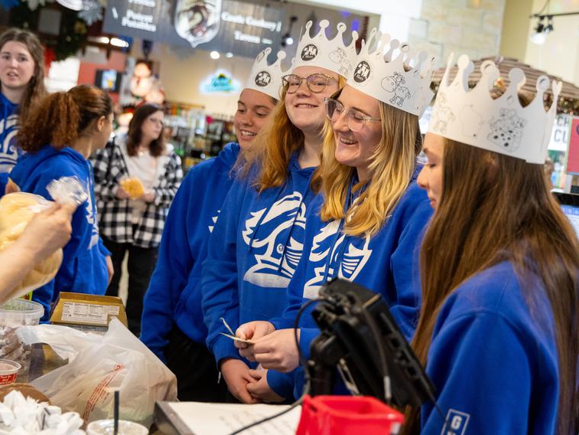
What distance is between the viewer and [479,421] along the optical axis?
1.22 m

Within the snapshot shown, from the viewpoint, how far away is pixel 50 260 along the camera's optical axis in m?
1.59

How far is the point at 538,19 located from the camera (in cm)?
757

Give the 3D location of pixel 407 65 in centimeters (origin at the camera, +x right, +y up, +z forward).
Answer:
(36, 47, 225)

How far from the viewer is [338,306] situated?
104cm

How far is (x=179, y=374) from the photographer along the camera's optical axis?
2631mm

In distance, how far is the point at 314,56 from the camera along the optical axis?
2516mm

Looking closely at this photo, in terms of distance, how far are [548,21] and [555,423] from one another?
701cm

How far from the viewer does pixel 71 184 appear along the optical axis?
63.3 inches

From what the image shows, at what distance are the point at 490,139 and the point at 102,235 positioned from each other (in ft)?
15.2

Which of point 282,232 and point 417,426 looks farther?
point 282,232

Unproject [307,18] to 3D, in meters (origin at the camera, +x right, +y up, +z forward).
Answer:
(0.26, 2.97, 10.95)

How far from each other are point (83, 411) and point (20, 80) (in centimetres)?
264

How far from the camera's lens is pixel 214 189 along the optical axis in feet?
9.22

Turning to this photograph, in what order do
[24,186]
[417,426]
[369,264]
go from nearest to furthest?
[417,426], [369,264], [24,186]

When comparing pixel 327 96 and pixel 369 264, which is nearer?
pixel 369 264

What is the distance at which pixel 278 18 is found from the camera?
7.02 m

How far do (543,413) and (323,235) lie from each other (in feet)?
3.16

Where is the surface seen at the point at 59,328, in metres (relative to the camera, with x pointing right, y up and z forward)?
(-0.70, -0.33, 2.21)

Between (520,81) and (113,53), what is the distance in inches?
499

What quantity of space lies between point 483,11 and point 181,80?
864 centimetres

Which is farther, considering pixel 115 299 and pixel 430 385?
pixel 115 299

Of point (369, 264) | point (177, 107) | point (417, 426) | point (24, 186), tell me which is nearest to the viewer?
point (417, 426)
